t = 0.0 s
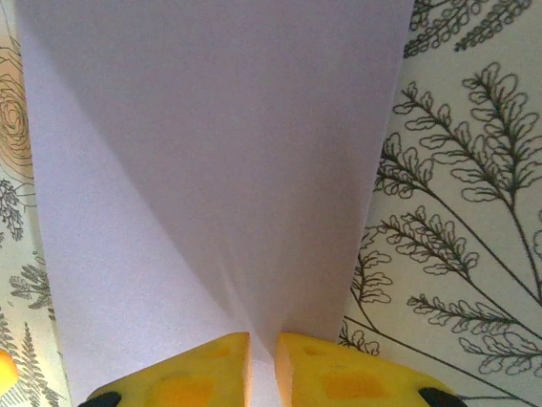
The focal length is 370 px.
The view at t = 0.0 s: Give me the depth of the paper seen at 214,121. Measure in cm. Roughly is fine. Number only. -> 8
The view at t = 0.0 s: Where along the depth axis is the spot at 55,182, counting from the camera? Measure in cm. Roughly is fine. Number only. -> 11
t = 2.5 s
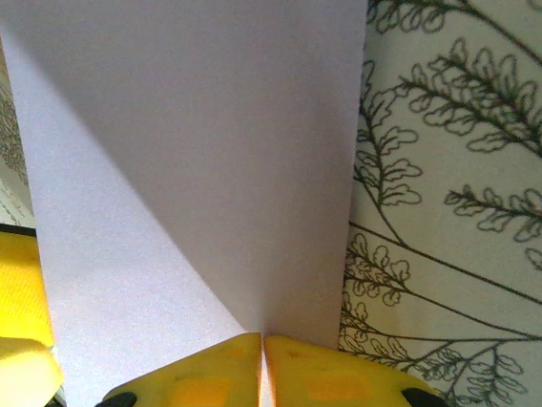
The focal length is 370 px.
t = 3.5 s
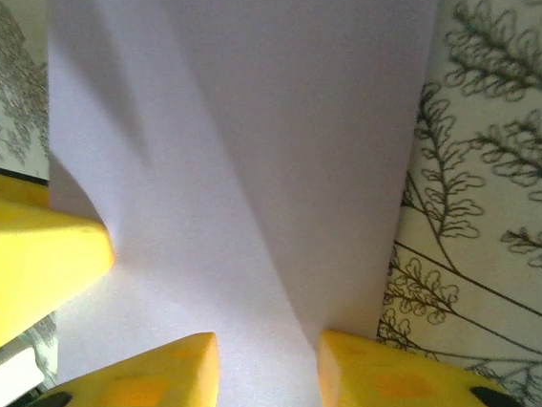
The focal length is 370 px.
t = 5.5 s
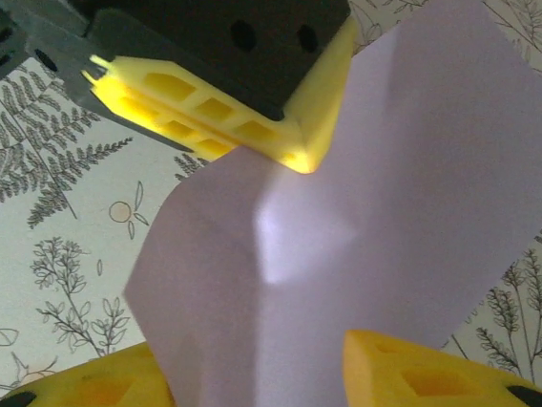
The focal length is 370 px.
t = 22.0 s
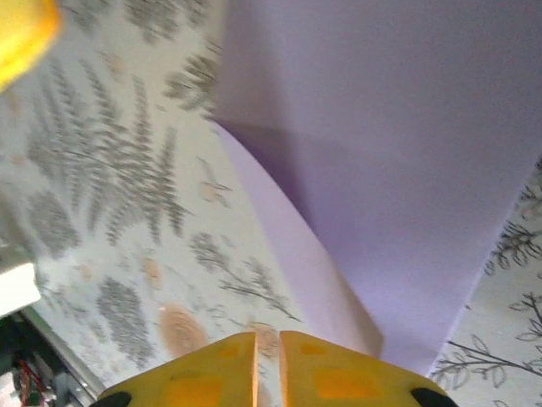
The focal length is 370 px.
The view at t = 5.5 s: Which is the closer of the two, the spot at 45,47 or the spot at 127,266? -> spot at 45,47
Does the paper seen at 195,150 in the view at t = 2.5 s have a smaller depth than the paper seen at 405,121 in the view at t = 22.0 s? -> Yes.
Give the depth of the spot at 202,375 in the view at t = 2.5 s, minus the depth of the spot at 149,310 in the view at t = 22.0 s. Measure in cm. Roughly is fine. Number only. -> -14
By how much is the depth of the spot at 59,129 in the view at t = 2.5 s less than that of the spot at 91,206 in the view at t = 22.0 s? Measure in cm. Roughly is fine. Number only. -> 12
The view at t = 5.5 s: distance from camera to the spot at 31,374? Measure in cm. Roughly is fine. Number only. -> 12
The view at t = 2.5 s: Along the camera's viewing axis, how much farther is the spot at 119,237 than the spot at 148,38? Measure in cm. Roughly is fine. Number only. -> 4
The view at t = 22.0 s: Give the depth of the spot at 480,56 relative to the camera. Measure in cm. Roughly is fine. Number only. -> 8
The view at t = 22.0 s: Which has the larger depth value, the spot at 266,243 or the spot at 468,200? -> spot at 266,243
